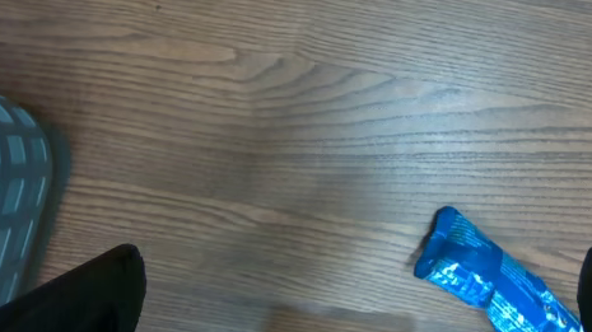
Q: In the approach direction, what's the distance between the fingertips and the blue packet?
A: 0.163m
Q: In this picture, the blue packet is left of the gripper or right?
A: right
